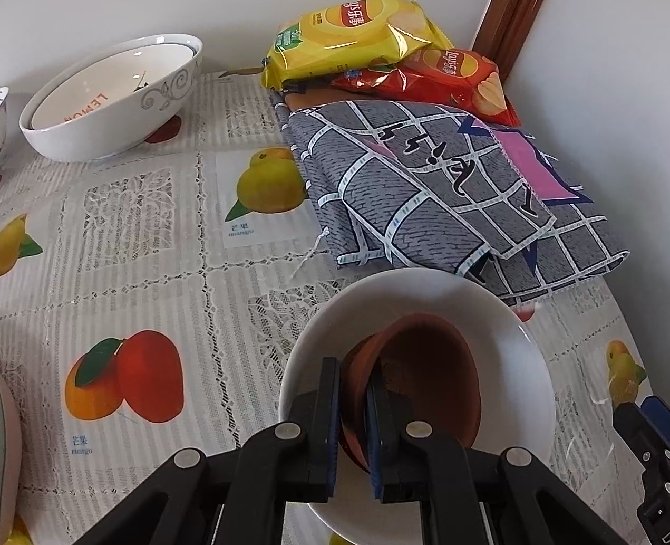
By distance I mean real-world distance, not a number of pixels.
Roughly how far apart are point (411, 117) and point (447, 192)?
0.075 meters

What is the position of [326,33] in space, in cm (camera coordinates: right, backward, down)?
(-1.1, -25.5, -23.4)

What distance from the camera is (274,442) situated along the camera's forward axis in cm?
7.1

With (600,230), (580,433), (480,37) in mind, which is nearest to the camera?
(580,433)

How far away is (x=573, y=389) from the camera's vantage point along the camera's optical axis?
7.12 inches

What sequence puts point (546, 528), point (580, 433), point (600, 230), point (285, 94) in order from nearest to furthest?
point (546, 528)
point (580, 433)
point (600, 230)
point (285, 94)

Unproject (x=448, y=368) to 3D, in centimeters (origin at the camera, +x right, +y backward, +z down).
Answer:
(4.6, -12.3, 3.9)

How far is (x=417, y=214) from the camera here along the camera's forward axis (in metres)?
0.154

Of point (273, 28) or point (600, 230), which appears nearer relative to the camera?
point (600, 230)

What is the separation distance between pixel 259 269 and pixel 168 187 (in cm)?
10.4

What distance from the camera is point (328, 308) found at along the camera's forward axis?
0.409 feet

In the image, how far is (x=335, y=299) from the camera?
0.127 m

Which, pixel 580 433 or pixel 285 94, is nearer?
pixel 580 433

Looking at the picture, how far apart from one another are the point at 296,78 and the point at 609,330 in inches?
15.19

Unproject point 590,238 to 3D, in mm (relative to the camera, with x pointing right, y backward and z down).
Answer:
(217, -213, -32)

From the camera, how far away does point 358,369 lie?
0.105 meters

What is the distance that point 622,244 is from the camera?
20.3cm

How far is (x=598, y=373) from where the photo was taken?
7.53 inches

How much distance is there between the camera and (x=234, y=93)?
1.004 ft

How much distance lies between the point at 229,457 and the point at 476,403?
9.3 centimetres

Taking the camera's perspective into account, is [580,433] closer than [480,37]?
Yes

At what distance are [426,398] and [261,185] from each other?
0.601 ft
